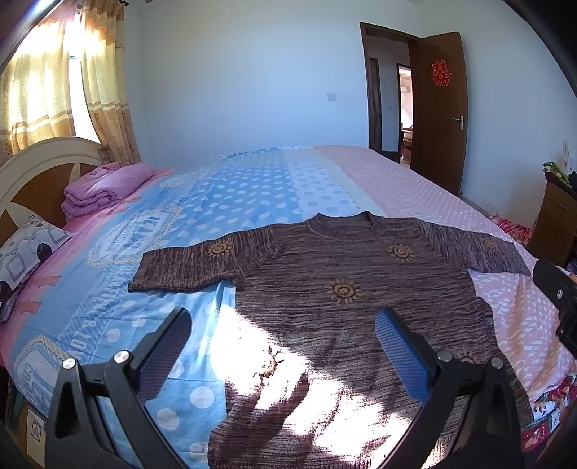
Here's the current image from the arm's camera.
Looking at the bed at (252, 195) and the brown sweater at (346, 307), the one further back is the bed.
From where the picture was taken, the surface at (353, 182) is about 736 mm away.
Seen from the camera, the surface at (192, 172) lies at a depth of 1119 mm.
From the look of it, the surface at (386, 105) is 3245 mm from the camera.
Measured from the camera, the surface at (293, 294) is 324 mm away.
Seen from the camera, the surface at (271, 333) lies at a depth of 269 mm.
Of the surface at (249, 71) and the surface at (168, 139), the more distant from the viewpoint is the surface at (168, 139).
